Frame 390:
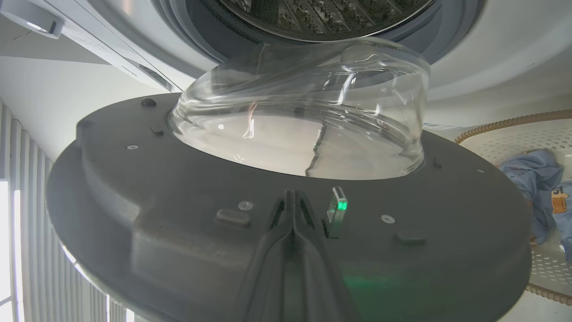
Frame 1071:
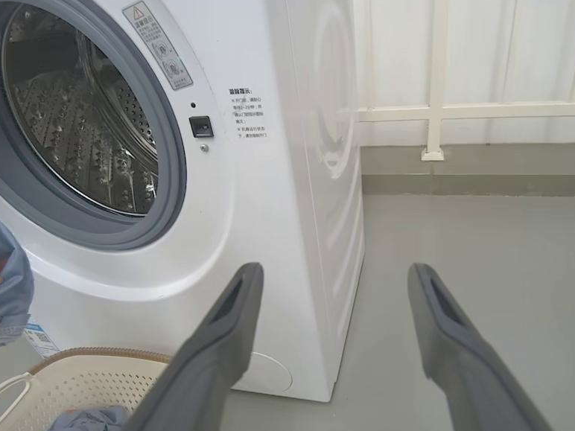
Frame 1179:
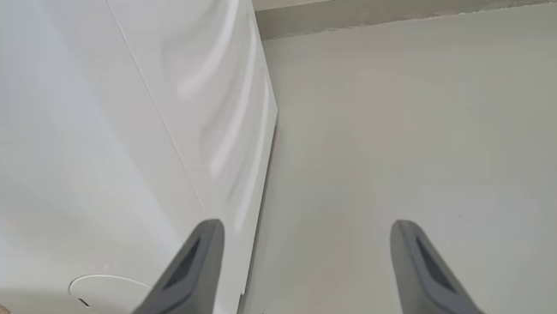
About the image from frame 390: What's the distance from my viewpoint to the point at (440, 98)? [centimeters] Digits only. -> 35.5
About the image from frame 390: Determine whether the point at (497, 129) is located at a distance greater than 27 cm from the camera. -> yes
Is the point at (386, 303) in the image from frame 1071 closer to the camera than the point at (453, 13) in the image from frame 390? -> no
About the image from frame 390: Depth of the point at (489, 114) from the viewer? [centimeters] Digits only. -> 37.3
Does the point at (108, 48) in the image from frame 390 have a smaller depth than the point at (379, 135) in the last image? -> yes
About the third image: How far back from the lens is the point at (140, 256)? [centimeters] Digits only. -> 36.9
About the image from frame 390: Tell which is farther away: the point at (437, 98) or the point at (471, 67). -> point at (437, 98)
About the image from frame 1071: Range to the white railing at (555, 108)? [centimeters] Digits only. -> 94.1
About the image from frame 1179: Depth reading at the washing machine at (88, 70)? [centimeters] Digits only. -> 24.7
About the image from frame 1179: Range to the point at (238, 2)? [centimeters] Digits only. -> 54.6
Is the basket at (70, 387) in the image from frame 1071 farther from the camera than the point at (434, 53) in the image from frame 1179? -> no
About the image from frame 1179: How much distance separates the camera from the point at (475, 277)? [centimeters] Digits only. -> 45.1
